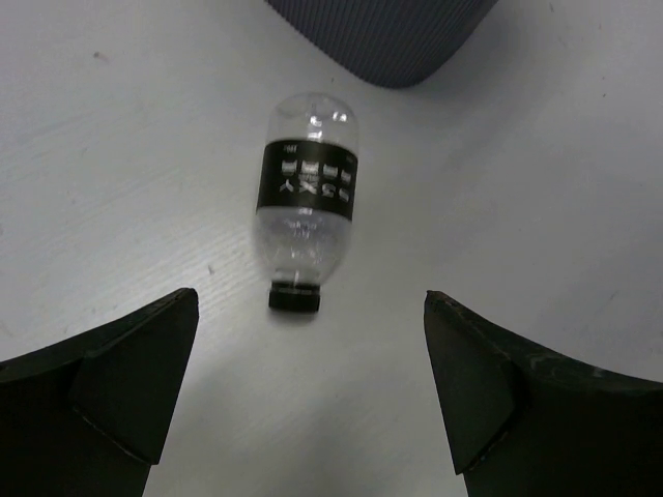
The distance from the camera to the black-label bottle at x=307, y=207 is 234 mm.
distance from the black-label bottle at x=307, y=207 to the spot at x=329, y=384 is roughly 116 mm
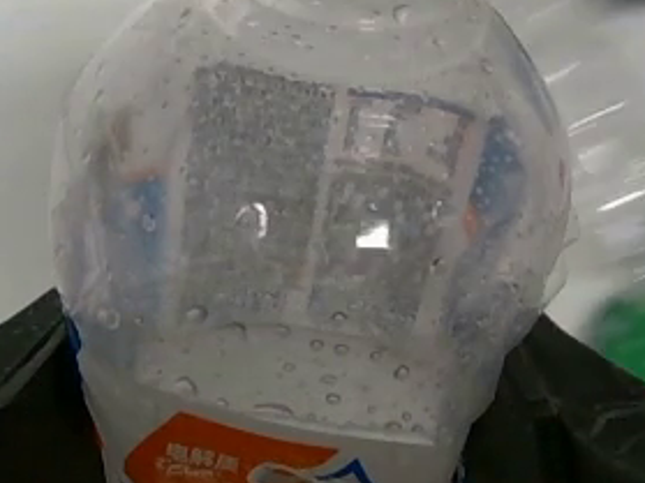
The distance from the camera to the spot at x=241, y=375 is 96 mm.
distance from the spot at x=287, y=283 to the spot at x=167, y=17 is roughly 38 mm
